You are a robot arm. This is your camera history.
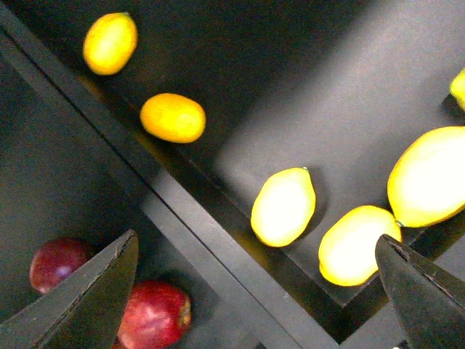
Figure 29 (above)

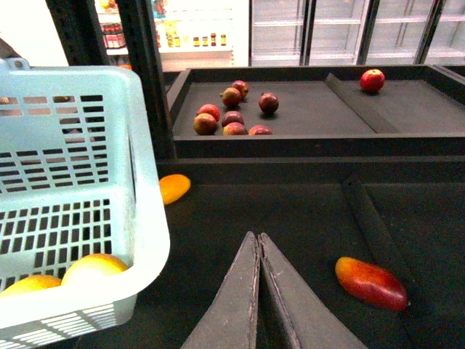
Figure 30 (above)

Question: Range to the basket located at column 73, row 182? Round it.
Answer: Roughly 42 cm from the viewpoint.

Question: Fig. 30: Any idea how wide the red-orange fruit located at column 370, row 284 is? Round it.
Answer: Looks like 7 cm.

